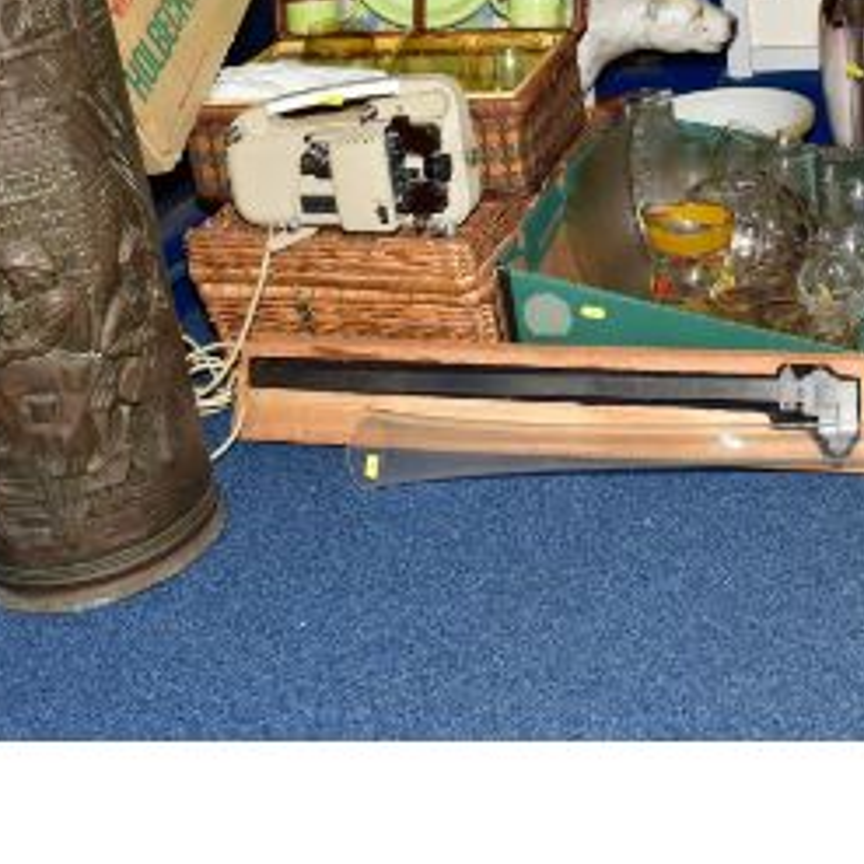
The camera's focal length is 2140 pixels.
From one end to the other, the vintage cine camera is roughly 0.2m.
When the vintage cine camera and the wicker picnic basket seen at 473,57 are compared by camera distance, the farther is the wicker picnic basket.
The green box seen at 624,306 appears at a camera distance of 1.9m.
